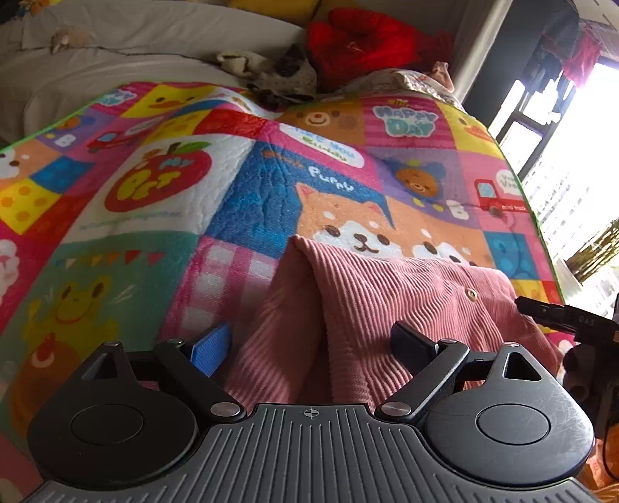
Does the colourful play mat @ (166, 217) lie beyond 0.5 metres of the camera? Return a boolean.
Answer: False
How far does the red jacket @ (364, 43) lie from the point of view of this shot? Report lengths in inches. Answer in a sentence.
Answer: Measured from the camera, the red jacket @ (364, 43) is 33.1 inches away.
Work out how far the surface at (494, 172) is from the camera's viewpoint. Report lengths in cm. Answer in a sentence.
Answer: The surface at (494, 172) appears at a camera distance of 49.1 centimetres.
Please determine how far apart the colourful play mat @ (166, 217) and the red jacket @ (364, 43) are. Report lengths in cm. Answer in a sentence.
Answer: The direct distance between the colourful play mat @ (166, 217) and the red jacket @ (364, 43) works out to 102.6 centimetres.
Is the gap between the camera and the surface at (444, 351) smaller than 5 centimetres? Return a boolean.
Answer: False
